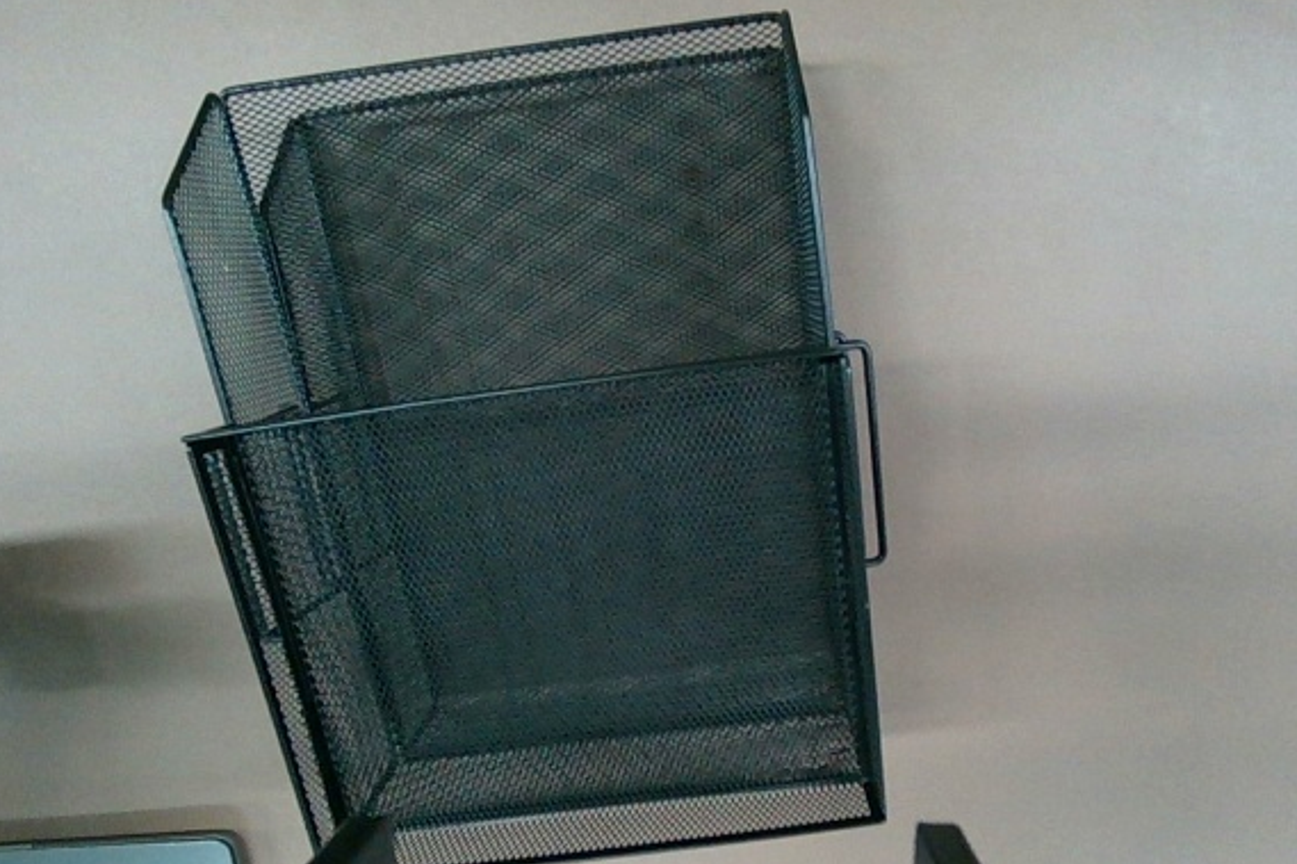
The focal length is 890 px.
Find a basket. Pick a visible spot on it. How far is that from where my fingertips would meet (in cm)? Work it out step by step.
Where the fingertips would meet: pixel (663, 844), depth ≈ 16.4 cm
Basket: pixel (529, 473), depth ≈ 47.5 cm
Ahead = object depth − fingertip depth = 47.5 − 16.4 = 31.1 cm
Right of the fingertips ≈ -9.2 cm
Down from the fingertips ≈ -8.7 cm
Distance = √(ahead² + right² + down²) = √(31.1² + (-9.2)² + (-8.7)²) = 33.6 cm
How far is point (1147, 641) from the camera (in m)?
0.509
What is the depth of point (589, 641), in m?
0.502
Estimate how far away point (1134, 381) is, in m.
0.469
